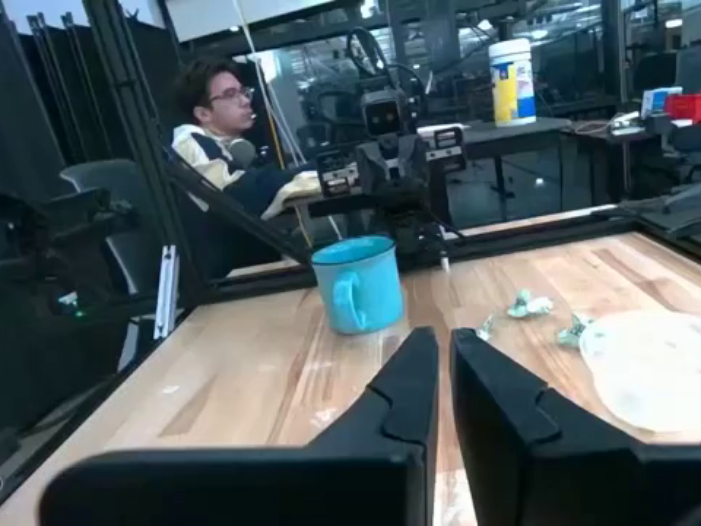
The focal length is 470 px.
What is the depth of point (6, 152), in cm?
208.0
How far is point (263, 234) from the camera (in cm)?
77.3
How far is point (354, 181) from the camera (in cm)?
58.6
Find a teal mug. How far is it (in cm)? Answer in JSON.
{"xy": [355, 263], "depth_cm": 53.3}
